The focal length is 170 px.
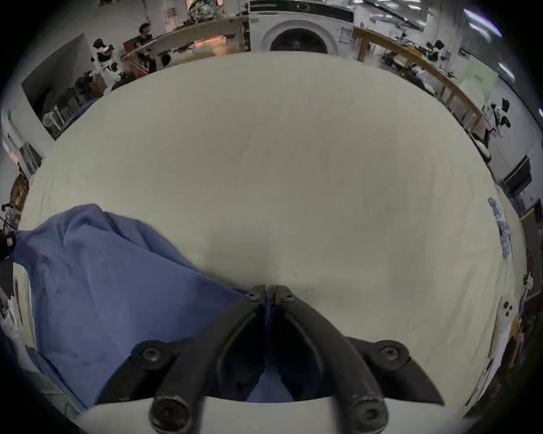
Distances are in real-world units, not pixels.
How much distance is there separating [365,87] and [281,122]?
25.9 centimetres

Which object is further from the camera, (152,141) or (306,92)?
(306,92)

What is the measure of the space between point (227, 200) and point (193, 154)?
78 millimetres

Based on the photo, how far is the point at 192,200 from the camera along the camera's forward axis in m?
0.174

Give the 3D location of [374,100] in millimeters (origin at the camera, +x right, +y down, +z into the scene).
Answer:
(196, -220, 222)

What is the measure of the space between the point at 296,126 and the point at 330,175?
7.8cm

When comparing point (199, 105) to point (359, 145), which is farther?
point (199, 105)

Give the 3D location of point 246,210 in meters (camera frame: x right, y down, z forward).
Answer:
(-0.027, -0.007, 0.174)

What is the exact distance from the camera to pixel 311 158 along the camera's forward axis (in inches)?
7.07

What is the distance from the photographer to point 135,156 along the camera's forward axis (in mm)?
184

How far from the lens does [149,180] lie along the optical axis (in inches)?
6.95

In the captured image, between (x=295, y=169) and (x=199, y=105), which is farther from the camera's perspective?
(x=199, y=105)

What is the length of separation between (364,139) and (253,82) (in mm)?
214

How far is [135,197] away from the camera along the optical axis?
17.3 centimetres

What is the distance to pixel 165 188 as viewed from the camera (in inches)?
6.89

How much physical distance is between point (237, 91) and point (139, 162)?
0.190m

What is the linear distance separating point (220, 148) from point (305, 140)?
103mm

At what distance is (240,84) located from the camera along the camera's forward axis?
0.227 metres

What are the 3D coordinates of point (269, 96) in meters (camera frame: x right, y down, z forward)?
(-0.002, -0.184, 0.210)

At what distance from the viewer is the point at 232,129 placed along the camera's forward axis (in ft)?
0.621

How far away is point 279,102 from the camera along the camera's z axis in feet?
0.669
